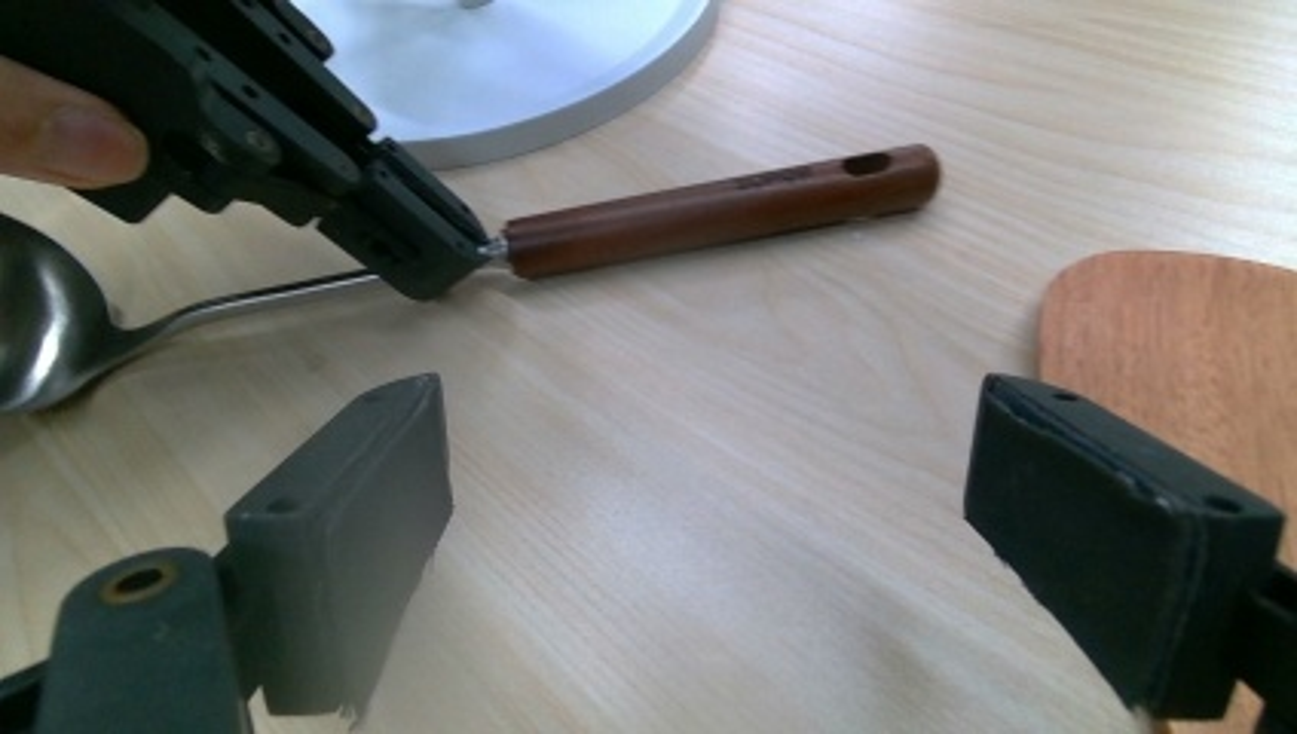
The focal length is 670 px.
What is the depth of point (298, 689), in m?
0.07
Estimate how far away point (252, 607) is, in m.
0.06
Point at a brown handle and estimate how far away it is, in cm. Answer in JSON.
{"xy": [876, 185], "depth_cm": 18.4}
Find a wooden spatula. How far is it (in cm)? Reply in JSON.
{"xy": [1170, 325], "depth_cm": 15.5}
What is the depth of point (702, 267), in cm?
19.3
